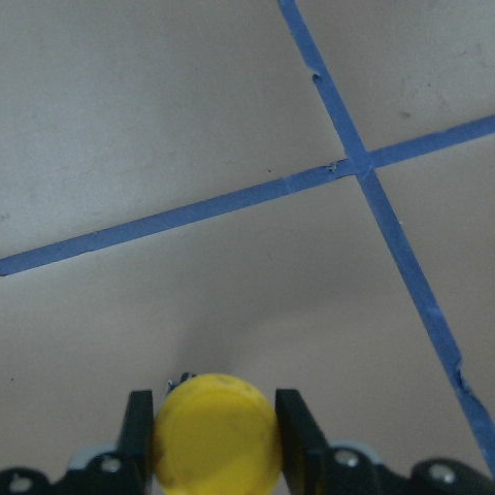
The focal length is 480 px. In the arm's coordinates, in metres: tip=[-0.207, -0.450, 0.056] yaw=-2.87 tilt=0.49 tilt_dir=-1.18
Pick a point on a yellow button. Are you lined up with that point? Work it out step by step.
Yellow button: at (216, 444)
Going straight down, the gripper lands at: (214, 421)
Error right in the picture ≈ 0.000 m
Error up in the picture ≈ -0.006 m
Picture right, in the arm's axes = (cos(yaw), sin(yaw)) = (cos(-2.87), sin(-2.87)) = (-0.963, -0.268)
Picture up, in the arm's axes = (-sin(yaw), cos(yaw)) = (0.268, -0.963)
Move = error right · picture right + error up · picture up = 0.000 · (-0.963, -0.268) + (-0.006) · (0.268, -0.963) = (-0.002, 0.006) m
Target = tip + move = (-0.207, -0.450) + (-0.002, 0.006) = (-0.209, -0.444) m
Distance to move = √((-0.002)² + 0.006²) = 0.006 m
Lined up (within 0.02 m)? 0.006 < 0.02, so yes
